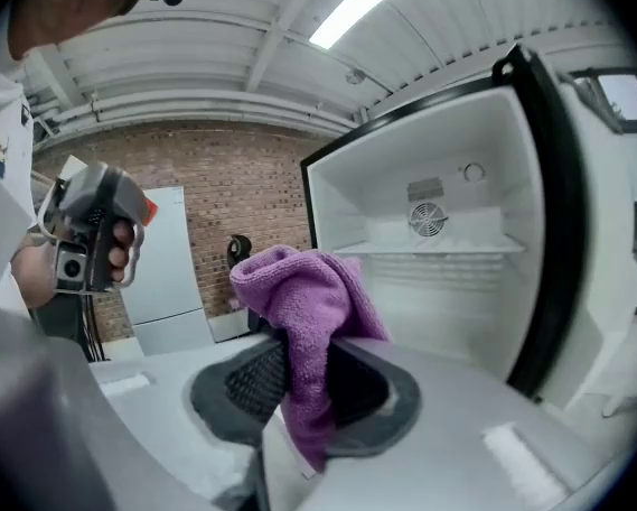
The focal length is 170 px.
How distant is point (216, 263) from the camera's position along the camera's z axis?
4.832 ft

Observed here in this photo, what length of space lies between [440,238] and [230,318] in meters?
1.820

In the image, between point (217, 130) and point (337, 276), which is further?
point (217, 130)

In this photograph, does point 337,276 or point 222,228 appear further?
point 222,228

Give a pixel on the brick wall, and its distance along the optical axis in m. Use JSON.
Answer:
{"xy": [235, 191], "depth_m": 1.529}

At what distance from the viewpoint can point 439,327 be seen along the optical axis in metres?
0.379

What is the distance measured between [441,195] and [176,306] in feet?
4.404

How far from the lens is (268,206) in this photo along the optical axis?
1.745 meters

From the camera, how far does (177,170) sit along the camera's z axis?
3.857 feet

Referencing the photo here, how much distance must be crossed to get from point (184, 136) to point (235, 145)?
21.36 inches

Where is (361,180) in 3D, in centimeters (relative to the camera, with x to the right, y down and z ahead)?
(12.1, -20.8, 44.4)

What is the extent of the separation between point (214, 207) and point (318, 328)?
174.0cm

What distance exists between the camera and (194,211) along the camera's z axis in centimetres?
131.4

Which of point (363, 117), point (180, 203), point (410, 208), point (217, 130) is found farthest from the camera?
point (363, 117)

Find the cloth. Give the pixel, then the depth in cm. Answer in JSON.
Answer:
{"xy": [310, 303], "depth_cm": 9.2}

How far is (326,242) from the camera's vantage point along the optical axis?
0.376 metres

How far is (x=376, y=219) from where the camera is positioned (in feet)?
1.523

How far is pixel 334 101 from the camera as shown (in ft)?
5.796

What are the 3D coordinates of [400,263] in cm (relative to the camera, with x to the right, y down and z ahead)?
(22.4, 2.4, 44.2)
